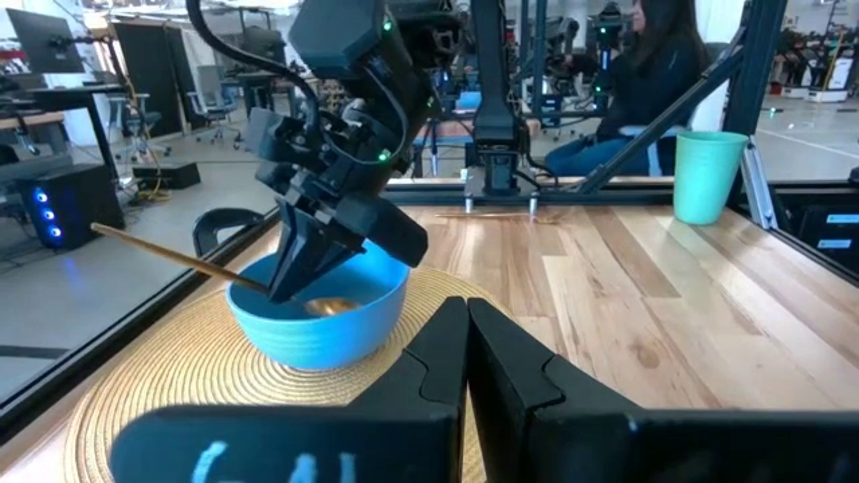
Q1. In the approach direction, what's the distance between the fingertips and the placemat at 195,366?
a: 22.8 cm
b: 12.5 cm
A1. a

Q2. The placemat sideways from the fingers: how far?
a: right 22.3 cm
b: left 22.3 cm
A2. b

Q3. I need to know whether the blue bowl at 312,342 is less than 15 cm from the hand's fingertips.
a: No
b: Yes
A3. a

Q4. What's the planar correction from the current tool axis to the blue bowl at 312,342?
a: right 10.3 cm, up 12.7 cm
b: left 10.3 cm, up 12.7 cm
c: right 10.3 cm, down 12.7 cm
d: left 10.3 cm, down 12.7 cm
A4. d

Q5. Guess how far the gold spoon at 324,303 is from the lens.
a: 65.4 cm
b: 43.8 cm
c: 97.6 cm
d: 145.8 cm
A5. b

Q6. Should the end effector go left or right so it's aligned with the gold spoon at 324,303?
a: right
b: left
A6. b

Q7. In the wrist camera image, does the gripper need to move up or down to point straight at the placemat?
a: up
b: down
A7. b

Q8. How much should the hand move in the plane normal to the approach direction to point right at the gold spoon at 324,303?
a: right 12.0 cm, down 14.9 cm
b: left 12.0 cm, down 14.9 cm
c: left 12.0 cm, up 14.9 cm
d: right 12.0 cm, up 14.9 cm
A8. b

